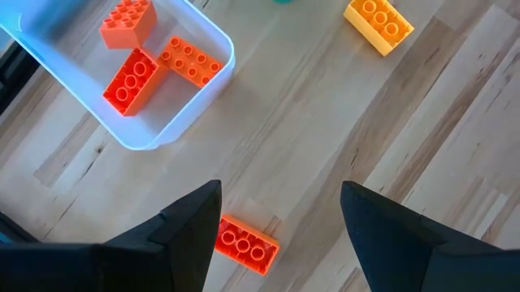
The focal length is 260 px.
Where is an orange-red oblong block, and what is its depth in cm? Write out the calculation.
Pixel: (246, 244)
Edges: (235, 260), (253, 227)
Apparent size = √((253 − 235)² + (260 − 227)²) = 38 px
True size ≈ 3.5 cm
Distance from the camera = focal length × true size ÷ apparent size = 260 × 3.5 ÷ 38 = 23.9 cm
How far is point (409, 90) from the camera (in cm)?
28.2
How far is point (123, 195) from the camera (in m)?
0.279
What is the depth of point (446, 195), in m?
0.276
